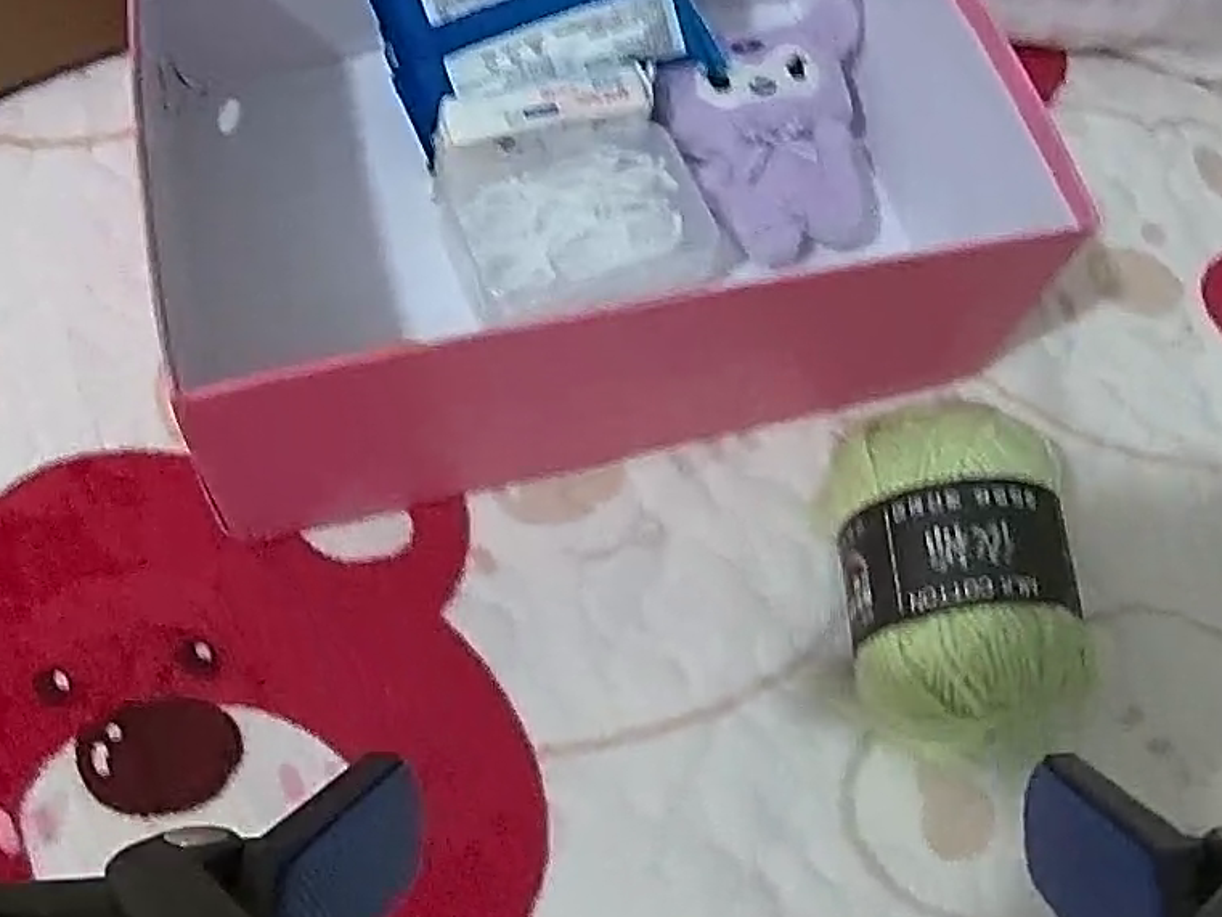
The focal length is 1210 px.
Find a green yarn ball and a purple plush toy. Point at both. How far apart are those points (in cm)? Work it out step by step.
Green yarn ball: at (964, 583), depth ≈ 33.4 cm
Purple plush toy: at (787, 146), depth ≈ 41.3 cm
Difference across the image ≈ 15.6 cm
Depth difference = 41.3 - 33.4 = 7.9 cm
Total distance = √(difference across the image² + depth difference²) = √(15.6² + 7.9²) = 17.5 cm
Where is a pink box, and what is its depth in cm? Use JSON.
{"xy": [635, 403], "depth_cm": 34.7}
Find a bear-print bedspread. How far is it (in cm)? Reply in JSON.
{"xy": [137, 660], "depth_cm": 33.3}
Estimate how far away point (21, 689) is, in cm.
32.1
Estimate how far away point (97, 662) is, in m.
0.330
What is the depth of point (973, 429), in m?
0.352
